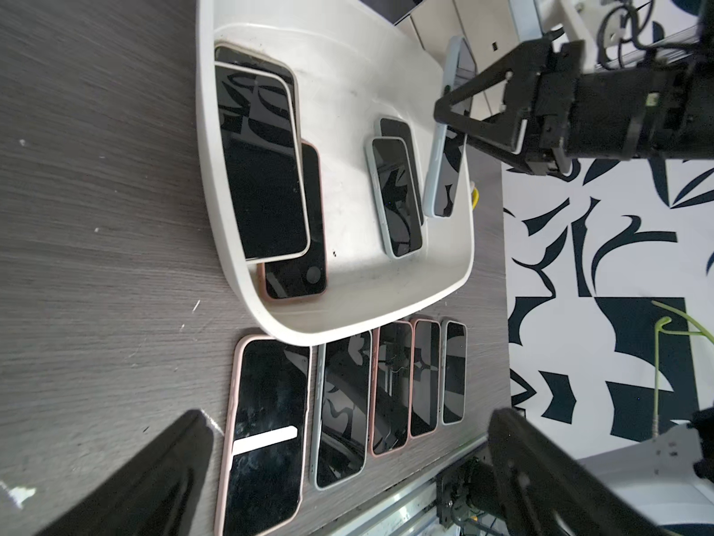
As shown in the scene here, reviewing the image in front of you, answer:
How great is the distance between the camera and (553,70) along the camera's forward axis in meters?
0.207

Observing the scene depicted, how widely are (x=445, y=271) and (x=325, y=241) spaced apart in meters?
0.180

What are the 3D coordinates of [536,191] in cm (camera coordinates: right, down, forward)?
(44.8, -18.1, 76.8)

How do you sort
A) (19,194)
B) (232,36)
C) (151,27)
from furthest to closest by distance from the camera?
(232,36), (151,27), (19,194)

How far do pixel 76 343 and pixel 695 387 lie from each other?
2.910ft

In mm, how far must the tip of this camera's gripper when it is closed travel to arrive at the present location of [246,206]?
183

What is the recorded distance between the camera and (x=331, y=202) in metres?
0.341

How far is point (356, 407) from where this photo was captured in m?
0.343

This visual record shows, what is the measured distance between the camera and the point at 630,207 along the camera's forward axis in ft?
2.113

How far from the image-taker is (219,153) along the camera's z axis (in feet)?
0.571

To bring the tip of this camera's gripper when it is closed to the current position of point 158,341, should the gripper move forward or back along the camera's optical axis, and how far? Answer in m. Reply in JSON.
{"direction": "forward", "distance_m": 0.116}

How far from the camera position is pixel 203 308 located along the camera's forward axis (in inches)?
9.31

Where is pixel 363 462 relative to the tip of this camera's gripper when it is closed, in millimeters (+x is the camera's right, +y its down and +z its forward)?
(12, 157, 247)

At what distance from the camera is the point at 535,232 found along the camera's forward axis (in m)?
0.765

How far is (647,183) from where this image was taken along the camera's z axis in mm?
628

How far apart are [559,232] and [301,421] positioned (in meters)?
0.722

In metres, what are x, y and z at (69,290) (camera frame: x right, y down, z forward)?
(-0.180, 0.013, 0.179)

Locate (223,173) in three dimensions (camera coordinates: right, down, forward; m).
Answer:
(-0.080, -0.053, 0.175)

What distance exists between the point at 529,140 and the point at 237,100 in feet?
0.738

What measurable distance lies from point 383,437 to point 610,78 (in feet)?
1.239

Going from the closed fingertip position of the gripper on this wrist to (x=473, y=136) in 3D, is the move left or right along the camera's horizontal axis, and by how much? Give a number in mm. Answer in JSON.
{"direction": "right", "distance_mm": 103}

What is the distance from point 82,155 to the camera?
7.29 inches

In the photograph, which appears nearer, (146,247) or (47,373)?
(47,373)

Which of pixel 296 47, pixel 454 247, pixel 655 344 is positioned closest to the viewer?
pixel 296 47

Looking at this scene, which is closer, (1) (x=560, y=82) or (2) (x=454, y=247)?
(1) (x=560, y=82)

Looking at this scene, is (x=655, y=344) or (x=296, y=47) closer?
(x=296, y=47)

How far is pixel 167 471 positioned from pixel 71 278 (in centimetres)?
17.1
